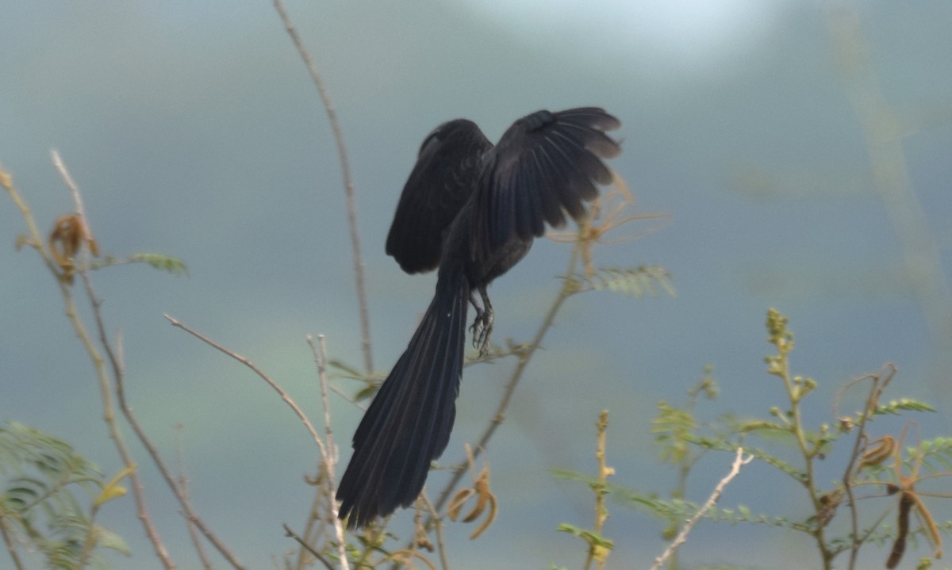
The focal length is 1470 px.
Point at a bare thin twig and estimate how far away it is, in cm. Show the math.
Pixel: (258, 373)
Endpoints: (165, 314), (324, 449)
Size in the image = √((324 - 165)² + (449 - 314)²) = 209 px
Actual size ≈ 11.3 cm
Depth = focal length · actual size / size in the image = 1470 · 11.3 / 209 = 79.5 cm
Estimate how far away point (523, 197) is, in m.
0.912
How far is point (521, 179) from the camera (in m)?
0.923
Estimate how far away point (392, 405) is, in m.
0.885
